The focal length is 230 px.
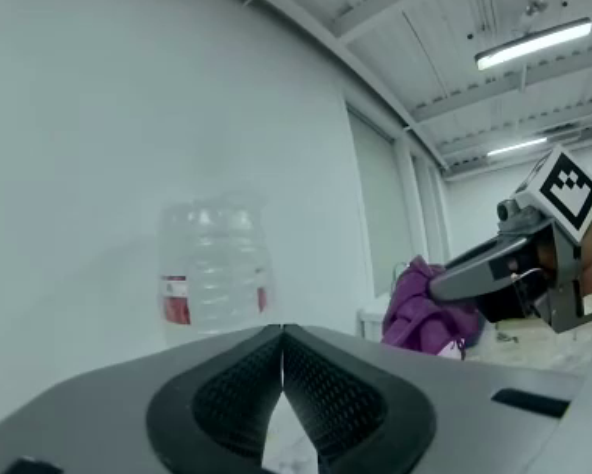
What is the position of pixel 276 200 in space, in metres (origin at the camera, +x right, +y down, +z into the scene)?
(-0.090, -0.169, 1.079)

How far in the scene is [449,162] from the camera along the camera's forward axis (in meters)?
3.826

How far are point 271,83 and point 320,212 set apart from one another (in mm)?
788

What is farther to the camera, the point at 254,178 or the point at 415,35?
the point at 415,35

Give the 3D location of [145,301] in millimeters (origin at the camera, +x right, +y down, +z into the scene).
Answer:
(-446, 207, 628)

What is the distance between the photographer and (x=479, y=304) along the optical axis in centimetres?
19.6

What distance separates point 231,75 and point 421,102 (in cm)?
261.9

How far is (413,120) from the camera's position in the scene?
2605 millimetres

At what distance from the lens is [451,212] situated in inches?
158.73

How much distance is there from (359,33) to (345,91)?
1.721 feet

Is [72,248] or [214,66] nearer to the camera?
[72,248]

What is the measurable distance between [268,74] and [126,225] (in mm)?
1100

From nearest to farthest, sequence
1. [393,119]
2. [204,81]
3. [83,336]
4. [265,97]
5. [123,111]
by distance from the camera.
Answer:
[83,336], [123,111], [204,81], [265,97], [393,119]

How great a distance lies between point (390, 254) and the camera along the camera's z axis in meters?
2.156

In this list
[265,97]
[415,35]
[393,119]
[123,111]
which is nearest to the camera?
[123,111]

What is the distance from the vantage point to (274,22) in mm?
1241

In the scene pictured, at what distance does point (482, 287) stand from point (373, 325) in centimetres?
128.4

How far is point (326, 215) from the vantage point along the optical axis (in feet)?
4.410

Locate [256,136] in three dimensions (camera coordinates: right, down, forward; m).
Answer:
(-0.184, -0.472, 1.030)

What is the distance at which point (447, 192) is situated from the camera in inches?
160.13

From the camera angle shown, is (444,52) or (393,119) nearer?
(444,52)

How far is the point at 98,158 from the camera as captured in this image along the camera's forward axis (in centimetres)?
55.5

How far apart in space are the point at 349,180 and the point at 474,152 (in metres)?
3.389
